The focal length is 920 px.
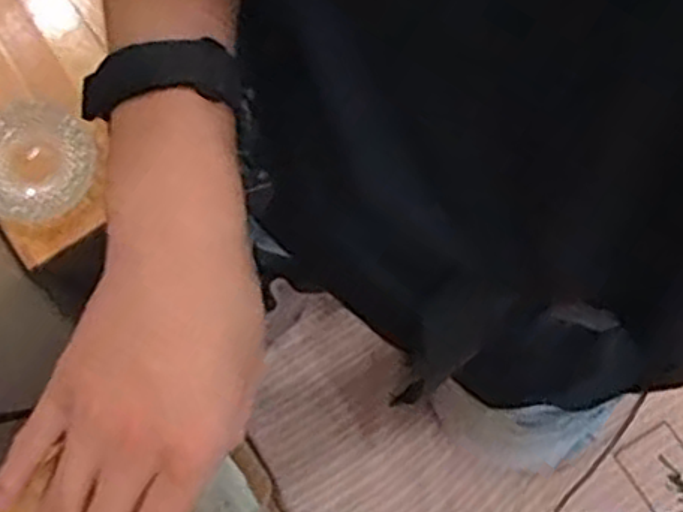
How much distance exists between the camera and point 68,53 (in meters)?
0.988

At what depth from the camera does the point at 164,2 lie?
377 mm

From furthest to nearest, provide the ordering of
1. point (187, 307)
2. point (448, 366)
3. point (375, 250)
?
point (448, 366)
point (375, 250)
point (187, 307)

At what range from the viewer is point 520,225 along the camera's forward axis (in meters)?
0.346

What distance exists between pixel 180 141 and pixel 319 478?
662 mm

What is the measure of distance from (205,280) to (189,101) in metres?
0.073

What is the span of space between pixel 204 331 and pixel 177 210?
4.9 centimetres

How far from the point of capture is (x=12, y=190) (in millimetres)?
942

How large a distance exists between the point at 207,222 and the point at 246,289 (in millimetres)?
32

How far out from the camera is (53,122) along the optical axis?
97.5 cm

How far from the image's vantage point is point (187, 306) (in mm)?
366

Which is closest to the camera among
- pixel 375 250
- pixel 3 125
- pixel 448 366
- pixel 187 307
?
pixel 187 307

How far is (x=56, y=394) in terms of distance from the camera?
38.7 centimetres

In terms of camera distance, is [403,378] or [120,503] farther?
[403,378]

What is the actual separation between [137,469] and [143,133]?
0.449 feet

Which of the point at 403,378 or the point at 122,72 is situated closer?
the point at 122,72

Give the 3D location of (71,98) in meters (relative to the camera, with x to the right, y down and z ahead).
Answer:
(-0.296, -0.173, 0.987)

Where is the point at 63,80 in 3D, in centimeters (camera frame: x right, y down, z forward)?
(-30.4, -19.2, 98.2)

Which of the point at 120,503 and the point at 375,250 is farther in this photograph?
the point at 375,250

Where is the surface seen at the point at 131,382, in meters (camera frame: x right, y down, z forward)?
(-0.084, 0.050, 0.369)

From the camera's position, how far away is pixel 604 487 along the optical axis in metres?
1.016

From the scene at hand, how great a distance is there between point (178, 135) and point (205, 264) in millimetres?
53

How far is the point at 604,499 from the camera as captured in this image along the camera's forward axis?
1.018 meters
